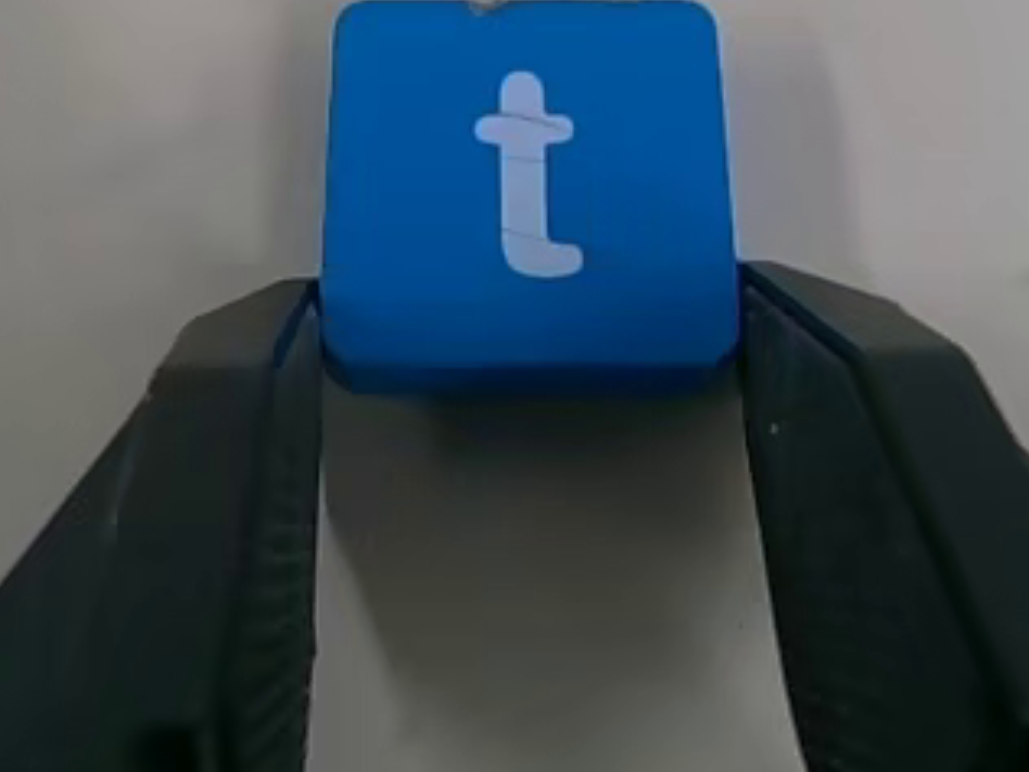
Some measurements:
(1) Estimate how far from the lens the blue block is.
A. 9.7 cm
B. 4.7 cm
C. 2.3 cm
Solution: A.
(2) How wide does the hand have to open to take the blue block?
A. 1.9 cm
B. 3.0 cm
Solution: B.
